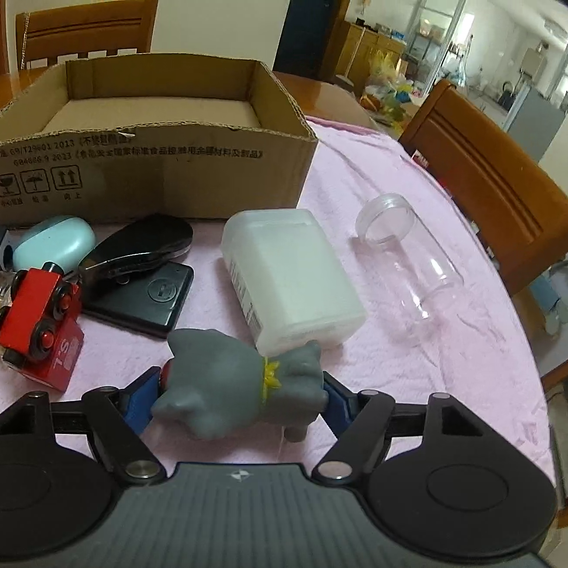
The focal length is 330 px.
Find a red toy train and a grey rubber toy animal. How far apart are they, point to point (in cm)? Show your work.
Red toy train: pixel (41, 315), depth: about 12.5 cm
Grey rubber toy animal: pixel (242, 393), depth: about 11.9 cm
Gap in the image plane: about 9.3 cm
Depth gap = 12.5 - 11.9 = 0.6 cm
Total distance = sqrt(gap in the image plane^2 + depth gap^2) = sqrt(9.3^2 + 0.6^2) = 9.3 cm
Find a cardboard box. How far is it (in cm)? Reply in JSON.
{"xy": [146, 175], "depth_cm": 19.2}
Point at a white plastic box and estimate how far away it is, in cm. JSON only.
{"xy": [295, 280], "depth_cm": 17.2}
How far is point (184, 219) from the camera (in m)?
0.234
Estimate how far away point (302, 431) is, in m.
0.133
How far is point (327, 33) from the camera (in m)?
2.785
